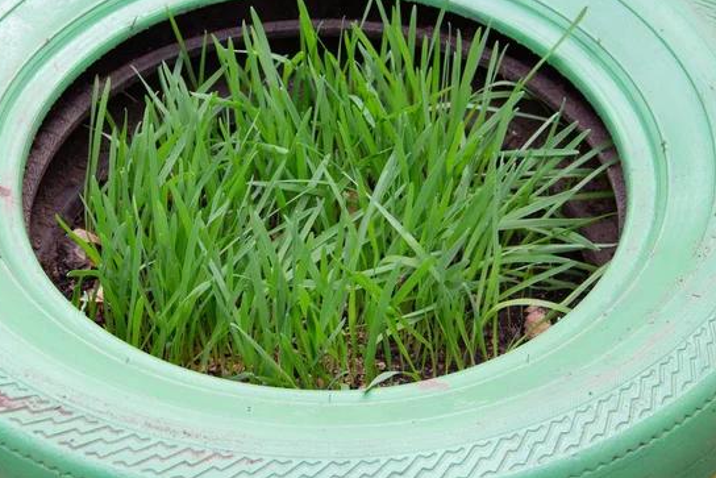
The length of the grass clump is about 32.9 cm.
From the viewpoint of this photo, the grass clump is 112.4 cm away.
